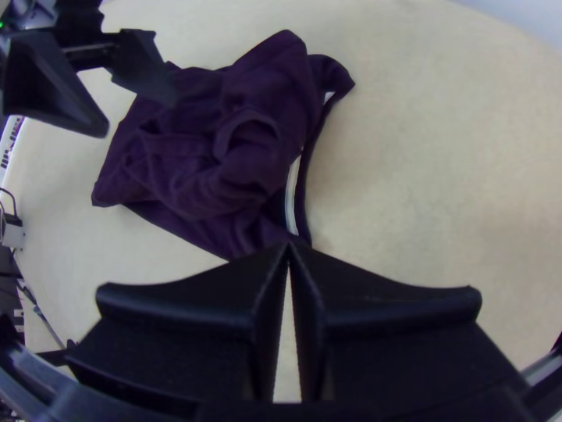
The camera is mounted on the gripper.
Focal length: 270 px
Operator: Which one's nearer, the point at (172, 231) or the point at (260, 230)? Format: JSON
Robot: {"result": "point at (260, 230)"}
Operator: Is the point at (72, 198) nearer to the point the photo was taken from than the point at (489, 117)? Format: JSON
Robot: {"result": false}
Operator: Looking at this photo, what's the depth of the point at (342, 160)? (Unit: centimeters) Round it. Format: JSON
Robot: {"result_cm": 25}
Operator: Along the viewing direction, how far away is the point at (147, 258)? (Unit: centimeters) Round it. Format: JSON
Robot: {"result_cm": 29}
